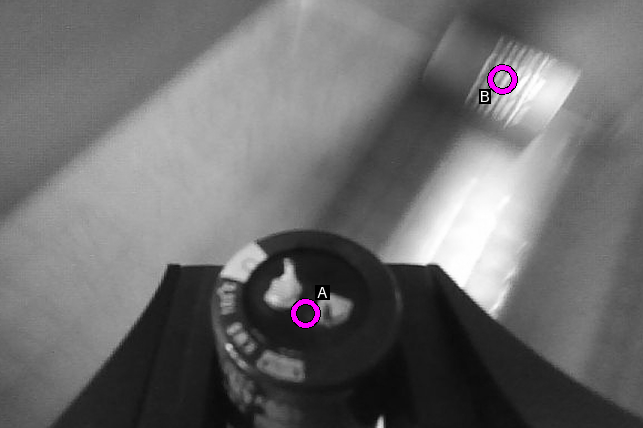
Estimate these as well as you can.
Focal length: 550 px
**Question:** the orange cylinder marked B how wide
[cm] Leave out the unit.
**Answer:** 5.1

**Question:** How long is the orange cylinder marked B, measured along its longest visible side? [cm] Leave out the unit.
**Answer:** 8.4

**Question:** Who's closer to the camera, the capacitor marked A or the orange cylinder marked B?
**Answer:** capacitor

